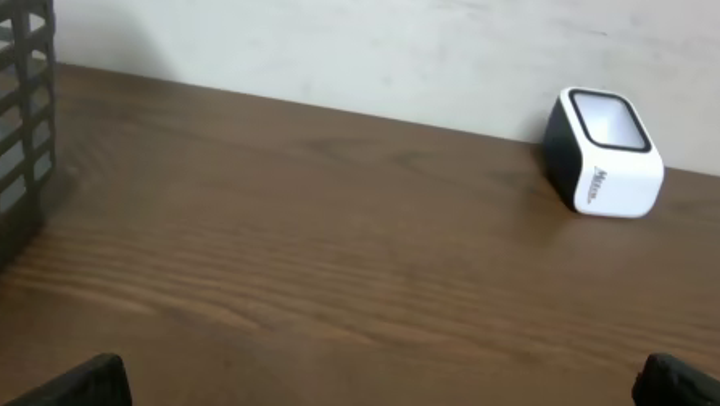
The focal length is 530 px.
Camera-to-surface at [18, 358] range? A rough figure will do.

about 0.27 meters

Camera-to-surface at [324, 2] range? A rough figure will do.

about 0.55 meters

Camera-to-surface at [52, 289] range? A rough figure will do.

about 0.32 meters

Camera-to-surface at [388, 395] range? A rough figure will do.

about 0.29 meters

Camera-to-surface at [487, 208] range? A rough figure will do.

about 0.48 meters

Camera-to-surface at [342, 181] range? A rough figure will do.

about 0.48 meters

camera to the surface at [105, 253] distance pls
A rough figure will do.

about 0.35 meters

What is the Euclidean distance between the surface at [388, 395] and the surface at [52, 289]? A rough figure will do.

about 0.21 meters

